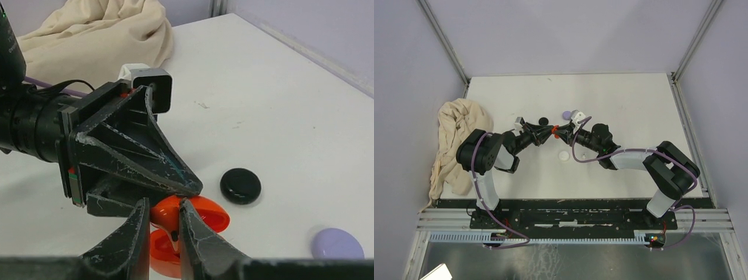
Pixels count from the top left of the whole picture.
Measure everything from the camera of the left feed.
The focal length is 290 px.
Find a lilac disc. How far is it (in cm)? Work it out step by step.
Location: (338, 244)
Edges: (311, 243), (359, 243)
Apparent size = 359 - 311 = 48 px
Actual size: about 4.7 cm
Depth = focal length * actual size / apparent size = 290 * 4.7 / 48 = 28.4 cm
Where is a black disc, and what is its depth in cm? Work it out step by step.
Location: (241, 185)
Edges: (220, 186), (260, 186)
Apparent size = 260 - 220 = 40 px
Actual size: about 4.8 cm
Depth = focal length * actual size / apparent size = 290 * 4.8 / 40 = 34.8 cm
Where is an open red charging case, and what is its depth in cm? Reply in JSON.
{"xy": [212, 214], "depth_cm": 16.2}
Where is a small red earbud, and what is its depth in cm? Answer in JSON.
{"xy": [167, 220], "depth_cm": 14.7}
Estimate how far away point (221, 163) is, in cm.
38.5
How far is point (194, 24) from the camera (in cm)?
64.7
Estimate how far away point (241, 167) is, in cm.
38.1
